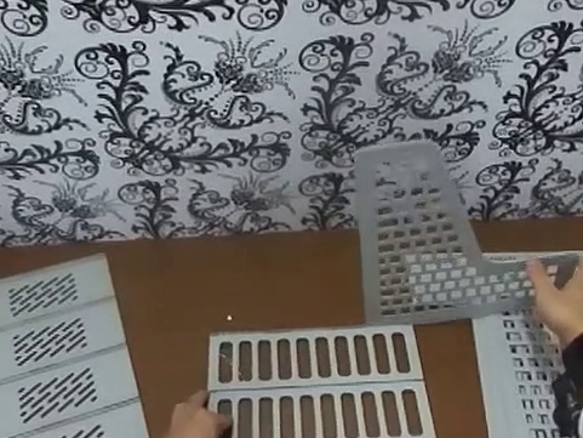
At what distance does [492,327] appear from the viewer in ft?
2.560

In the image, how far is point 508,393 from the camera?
2.338ft

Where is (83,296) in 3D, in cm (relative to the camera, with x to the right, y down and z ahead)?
(-27.6, 10.4, 83.8)

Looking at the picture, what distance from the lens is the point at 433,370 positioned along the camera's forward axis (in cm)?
74.4

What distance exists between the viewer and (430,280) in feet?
2.439

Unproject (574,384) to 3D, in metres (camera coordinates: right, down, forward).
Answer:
(0.269, 0.157, 0.587)

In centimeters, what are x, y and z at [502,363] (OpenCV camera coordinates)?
(25.2, 17.2, 74.2)

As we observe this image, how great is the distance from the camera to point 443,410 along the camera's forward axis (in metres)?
0.706

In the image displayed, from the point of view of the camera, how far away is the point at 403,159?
633mm

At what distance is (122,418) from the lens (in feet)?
2.319

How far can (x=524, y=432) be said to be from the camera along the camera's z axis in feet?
2.216

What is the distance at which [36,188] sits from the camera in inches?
32.71
